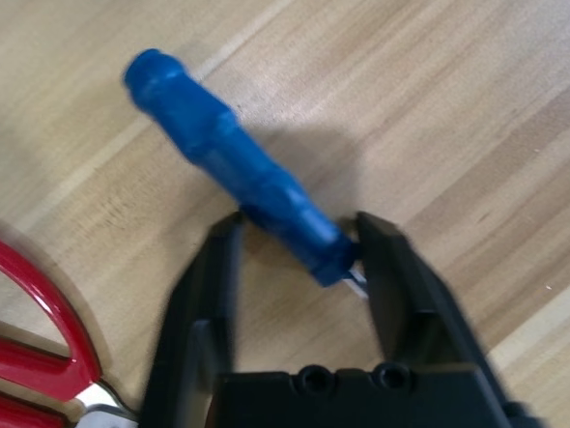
Compute the depth of the spot at (314, 336) in camera coordinates. About 137 millimeters
Please estimate how far the spot at (457, 150) lies from the spot at (401, 385). About 89 millimeters
does the spot at (380, 135) sit further than 68 millimeters away from the lens Yes
Give me the depth of the spot at (482, 85). About 122 millimeters
